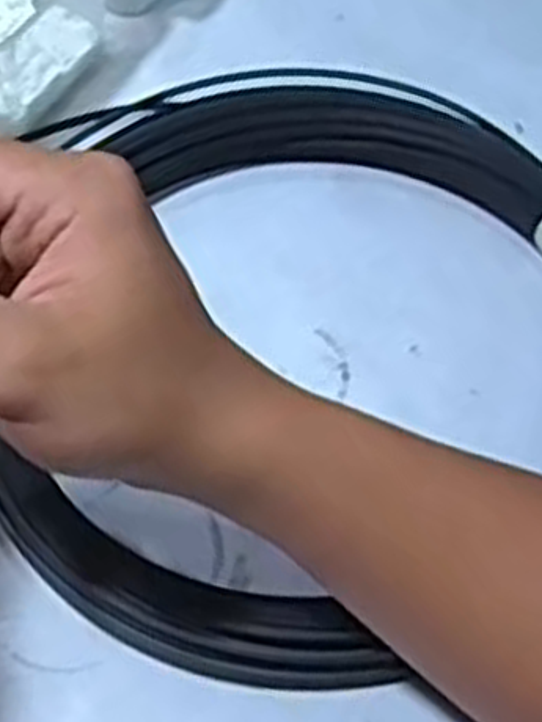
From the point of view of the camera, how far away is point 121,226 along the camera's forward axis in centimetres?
32.8

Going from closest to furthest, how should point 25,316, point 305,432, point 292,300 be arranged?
point 25,316 → point 305,432 → point 292,300

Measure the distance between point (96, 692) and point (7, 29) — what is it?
1.133ft

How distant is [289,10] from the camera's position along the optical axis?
2.156 ft

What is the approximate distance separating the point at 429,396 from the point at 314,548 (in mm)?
162

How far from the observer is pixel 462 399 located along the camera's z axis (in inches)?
20.14

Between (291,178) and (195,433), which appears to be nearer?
(195,433)

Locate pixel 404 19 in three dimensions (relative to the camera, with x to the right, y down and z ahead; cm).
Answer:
(7.2, -18.4, 64.1)

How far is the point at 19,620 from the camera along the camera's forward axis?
1.514 feet

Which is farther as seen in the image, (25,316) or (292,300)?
(292,300)

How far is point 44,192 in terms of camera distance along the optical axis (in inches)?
12.73

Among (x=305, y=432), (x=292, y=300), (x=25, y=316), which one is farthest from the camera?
(x=292, y=300)

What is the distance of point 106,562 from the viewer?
451 millimetres

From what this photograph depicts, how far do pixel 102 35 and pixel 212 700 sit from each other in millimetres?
366

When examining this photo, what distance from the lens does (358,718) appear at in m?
0.43

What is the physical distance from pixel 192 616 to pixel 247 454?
11.2 centimetres

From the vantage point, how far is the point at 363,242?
0.56 metres

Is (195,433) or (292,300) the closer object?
(195,433)

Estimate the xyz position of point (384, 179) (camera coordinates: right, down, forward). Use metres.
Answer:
(0.056, -0.089, 0.587)

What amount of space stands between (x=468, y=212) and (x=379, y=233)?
0.05 meters

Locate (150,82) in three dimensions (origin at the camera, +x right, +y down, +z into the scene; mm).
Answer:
(-62, -144, 625)

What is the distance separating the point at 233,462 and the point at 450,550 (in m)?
0.07

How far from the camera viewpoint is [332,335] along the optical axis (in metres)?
0.54
